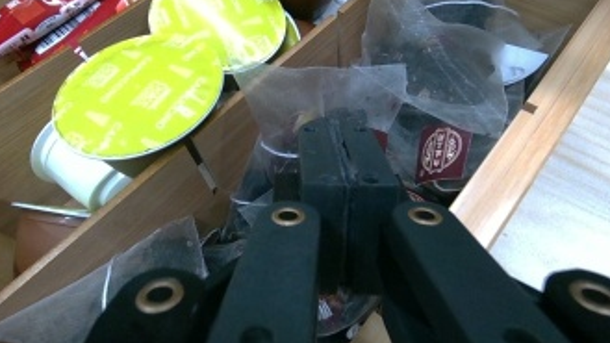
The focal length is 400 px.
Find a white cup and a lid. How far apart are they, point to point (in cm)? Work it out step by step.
White cup: at (89, 180), depth ≈ 14.4 cm
Lid: at (136, 97), depth ≈ 12.0 cm
Difference across the image ≈ 3.9 cm
Depth difference = 14.4 − 12.0 = 2.4 cm
Total distance = √(difference across the image² + depth difference²) = √(3.9² + 2.4²) = 4.6 cm
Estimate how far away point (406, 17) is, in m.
0.13
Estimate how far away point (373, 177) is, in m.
0.08
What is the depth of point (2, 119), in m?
0.14
